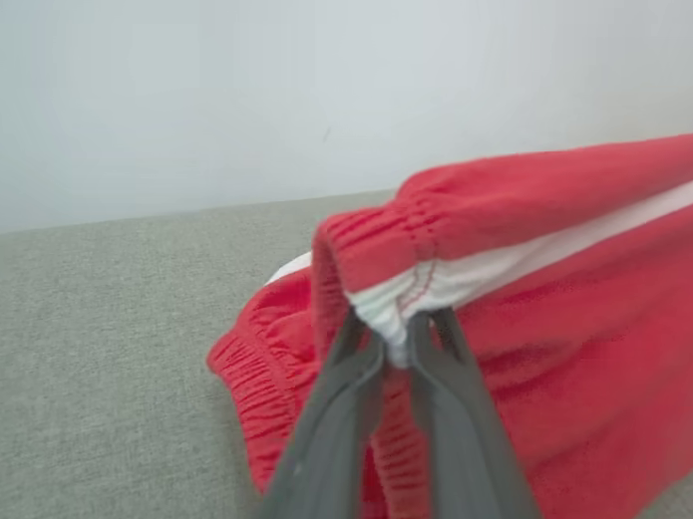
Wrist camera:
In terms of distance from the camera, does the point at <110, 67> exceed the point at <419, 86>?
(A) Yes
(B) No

B

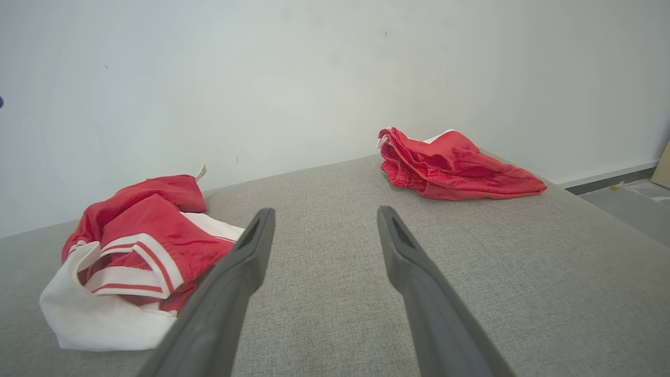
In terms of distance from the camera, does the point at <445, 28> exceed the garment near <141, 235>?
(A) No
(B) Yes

B

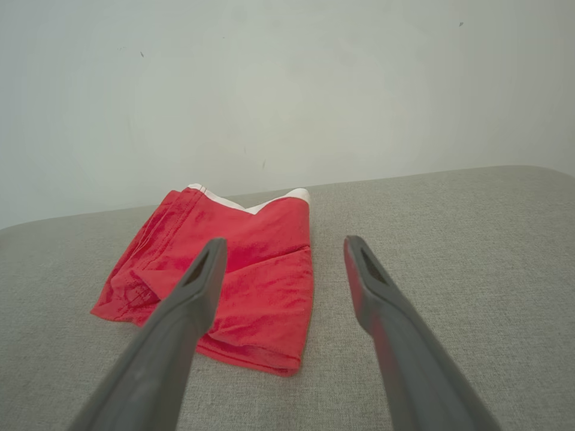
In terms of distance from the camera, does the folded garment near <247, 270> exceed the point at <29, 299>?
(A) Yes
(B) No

B

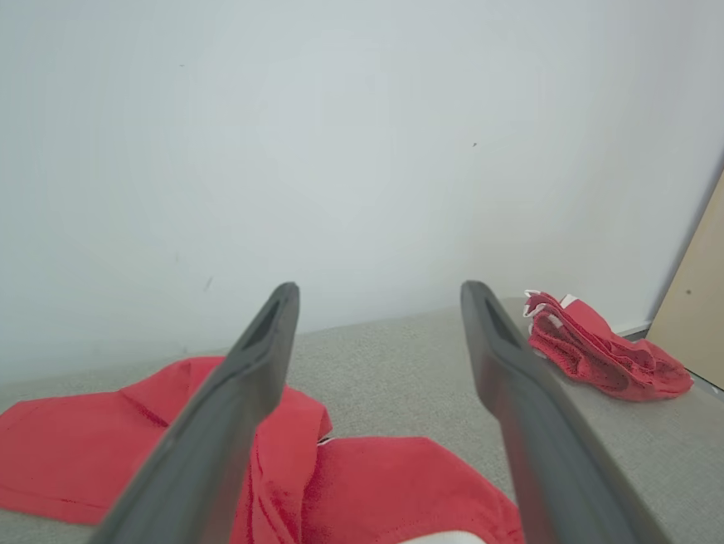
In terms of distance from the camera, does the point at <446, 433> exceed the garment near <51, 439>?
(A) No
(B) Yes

B

